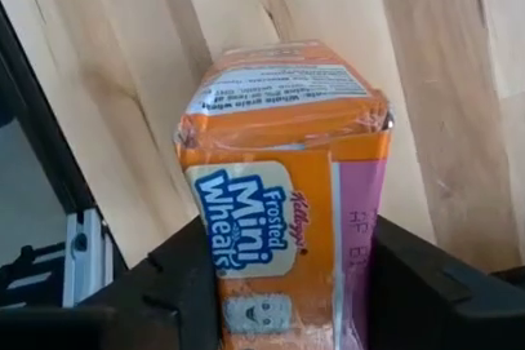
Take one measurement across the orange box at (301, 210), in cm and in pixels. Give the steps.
True size ≈ 3.3 cm
Opposite edges: (200, 210), (376, 210)
Apparent size = 376 − 200 = 176 px
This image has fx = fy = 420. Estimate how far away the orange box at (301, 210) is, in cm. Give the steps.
Depth = focal length × true size / apparent size = 420 × 3.3 / 176 = 7.9 cm
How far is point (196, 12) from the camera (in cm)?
20.8
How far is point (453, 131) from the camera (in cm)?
21.6
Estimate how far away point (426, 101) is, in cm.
21.2
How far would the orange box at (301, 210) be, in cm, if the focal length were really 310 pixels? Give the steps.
Depth = focal length × true size / apparent size = 310 × 3.3 / 176 = 5.8 cm
